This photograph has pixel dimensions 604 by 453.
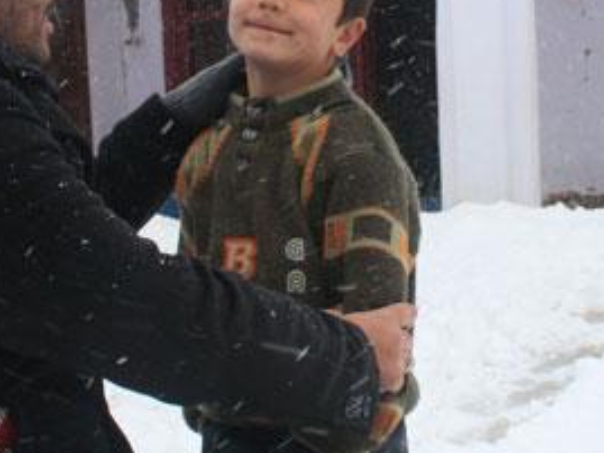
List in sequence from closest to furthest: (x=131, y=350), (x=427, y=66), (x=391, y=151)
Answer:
(x=131, y=350) < (x=391, y=151) < (x=427, y=66)

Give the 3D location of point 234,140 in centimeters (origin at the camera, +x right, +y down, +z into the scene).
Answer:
(-10, -14, 214)

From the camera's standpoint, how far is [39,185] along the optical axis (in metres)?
1.34

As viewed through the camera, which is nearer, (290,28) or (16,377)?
(16,377)

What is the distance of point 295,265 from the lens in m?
2.00

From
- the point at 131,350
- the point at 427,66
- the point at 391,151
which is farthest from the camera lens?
the point at 427,66

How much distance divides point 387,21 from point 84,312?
13288 millimetres

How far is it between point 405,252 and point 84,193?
2.30ft

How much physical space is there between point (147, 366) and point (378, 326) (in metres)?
0.32

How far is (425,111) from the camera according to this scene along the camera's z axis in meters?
14.8

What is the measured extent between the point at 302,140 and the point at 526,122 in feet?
24.3

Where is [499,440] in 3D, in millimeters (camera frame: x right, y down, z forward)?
(677, 733, 4660)

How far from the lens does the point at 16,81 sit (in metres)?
1.44

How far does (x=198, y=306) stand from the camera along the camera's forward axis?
4.51 ft

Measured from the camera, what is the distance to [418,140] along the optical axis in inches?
584

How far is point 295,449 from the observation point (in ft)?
6.28

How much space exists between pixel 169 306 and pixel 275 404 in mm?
159

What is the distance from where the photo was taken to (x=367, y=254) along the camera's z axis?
1919 millimetres

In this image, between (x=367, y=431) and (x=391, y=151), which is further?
(x=391, y=151)

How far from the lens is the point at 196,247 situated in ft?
7.35

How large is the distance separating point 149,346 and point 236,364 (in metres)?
0.09

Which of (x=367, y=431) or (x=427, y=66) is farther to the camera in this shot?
(x=427, y=66)

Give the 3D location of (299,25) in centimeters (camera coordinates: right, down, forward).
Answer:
(0, -31, 210)
